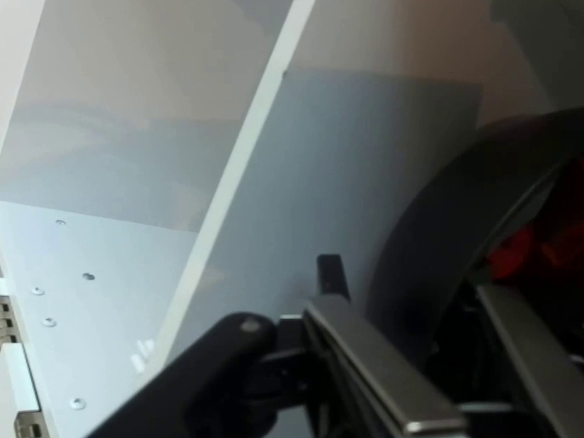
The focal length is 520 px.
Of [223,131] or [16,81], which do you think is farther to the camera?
[223,131]

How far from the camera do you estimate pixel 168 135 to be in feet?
1.483

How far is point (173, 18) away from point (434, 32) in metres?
0.293

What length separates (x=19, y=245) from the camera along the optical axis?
35.4 centimetres

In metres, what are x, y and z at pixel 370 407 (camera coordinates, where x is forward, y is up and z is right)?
(0.089, -0.032, 0.013)

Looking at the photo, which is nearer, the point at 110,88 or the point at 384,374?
the point at 384,374

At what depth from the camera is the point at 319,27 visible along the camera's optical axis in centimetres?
14.7

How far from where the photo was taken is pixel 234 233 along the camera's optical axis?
163 millimetres

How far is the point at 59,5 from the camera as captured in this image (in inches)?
14.30

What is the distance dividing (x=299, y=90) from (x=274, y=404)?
8.7cm

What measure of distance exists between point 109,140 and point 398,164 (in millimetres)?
303

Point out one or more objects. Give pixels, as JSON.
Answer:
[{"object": "bowl", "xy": [461, 187]}]

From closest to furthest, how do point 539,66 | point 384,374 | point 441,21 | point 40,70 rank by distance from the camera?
1. point 384,374
2. point 441,21
3. point 539,66
4. point 40,70

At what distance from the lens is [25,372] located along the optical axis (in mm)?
258

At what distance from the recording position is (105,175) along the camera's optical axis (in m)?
0.437

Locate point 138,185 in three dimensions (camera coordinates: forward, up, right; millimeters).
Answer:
(457, 29, -135)

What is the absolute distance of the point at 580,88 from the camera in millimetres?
238

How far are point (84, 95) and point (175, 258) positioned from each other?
0.488ft
